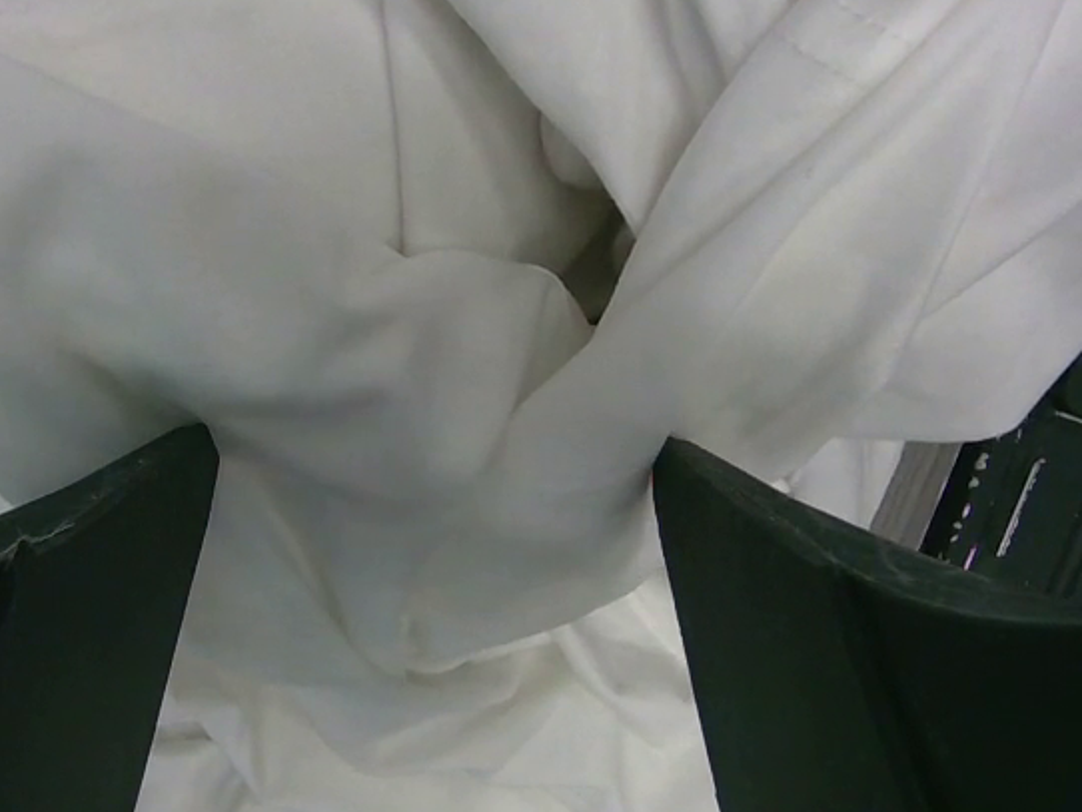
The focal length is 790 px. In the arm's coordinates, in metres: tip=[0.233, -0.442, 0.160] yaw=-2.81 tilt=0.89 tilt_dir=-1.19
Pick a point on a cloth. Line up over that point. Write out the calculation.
Cloth: pixel (170, 152)
Where the gripper would land: (431, 449)
Offset right in the image ≈ -0.040 m
Offset up in the image ≈ 0.050 m
Image right, in the arm's axes = (cos(yaw), sin(yaw)) = (cos(-2.81), sin(-2.81)) = (-0.946, -0.326)
Image up, in the arm's axes = (-sin(yaw), cos(yaw)) = (0.326, -0.946)
Move = offset right × image right + offset up × image up = -0.040 × (-0.946, -0.326) + 0.050 × (0.326, -0.946) = (0.054, -0.034) m
Target = tip + move = (0.233, -0.442) + (0.054, -0.034) = (0.287, -0.476) m
Length of the move = √(0.054² + (-0.034)²) = 0.064 m
Lined up already (within 0.02 m)? 0.064 ≥ 0.02, so no
